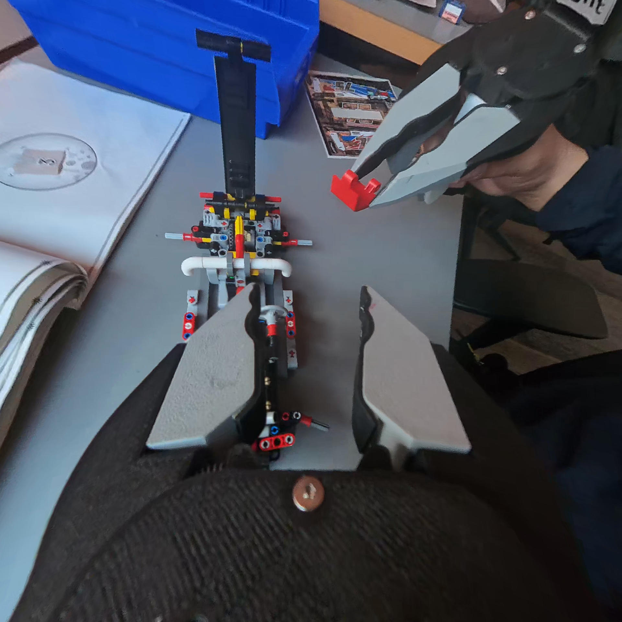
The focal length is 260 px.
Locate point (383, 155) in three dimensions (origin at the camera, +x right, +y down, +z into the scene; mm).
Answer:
(54, -115, 194)

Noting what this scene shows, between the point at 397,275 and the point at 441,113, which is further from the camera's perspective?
the point at 397,275

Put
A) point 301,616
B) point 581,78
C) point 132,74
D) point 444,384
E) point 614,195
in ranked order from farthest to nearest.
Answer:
point 132,74, point 614,195, point 581,78, point 444,384, point 301,616

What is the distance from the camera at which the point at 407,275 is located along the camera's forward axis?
0.956ft

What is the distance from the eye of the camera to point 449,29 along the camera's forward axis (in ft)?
1.383

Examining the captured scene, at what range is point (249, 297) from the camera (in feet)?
0.387

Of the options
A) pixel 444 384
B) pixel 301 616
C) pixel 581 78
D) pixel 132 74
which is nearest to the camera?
pixel 301 616

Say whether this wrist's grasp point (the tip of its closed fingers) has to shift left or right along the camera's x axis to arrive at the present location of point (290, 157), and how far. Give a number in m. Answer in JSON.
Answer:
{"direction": "left", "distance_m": 0.025}

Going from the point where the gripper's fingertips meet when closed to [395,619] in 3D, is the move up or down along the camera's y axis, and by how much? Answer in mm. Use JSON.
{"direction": "down", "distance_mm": 59}

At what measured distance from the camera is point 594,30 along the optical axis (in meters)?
0.157

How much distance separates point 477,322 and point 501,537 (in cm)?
121.6

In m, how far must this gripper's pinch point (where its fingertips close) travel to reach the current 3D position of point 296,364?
0.083

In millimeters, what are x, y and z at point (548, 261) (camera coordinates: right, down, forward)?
(1213, -254, 1332)

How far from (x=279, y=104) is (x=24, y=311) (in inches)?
11.82

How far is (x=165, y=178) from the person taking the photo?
28.2 centimetres

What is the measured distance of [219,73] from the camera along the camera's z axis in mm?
160

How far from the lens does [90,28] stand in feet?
0.876

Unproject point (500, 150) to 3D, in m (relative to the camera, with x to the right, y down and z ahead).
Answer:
(0.121, -0.102, 0.166)

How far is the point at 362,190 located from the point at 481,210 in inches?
46.43

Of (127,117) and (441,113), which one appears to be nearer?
(441,113)

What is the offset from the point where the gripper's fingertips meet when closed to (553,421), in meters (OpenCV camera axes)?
(0.224, 0.117, 0.088)

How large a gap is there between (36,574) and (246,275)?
0.536 ft

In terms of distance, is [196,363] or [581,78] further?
[581,78]

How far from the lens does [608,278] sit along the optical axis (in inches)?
55.39

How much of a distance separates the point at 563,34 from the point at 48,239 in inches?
15.96

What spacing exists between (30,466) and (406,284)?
33.6 centimetres

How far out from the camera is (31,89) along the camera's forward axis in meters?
0.288
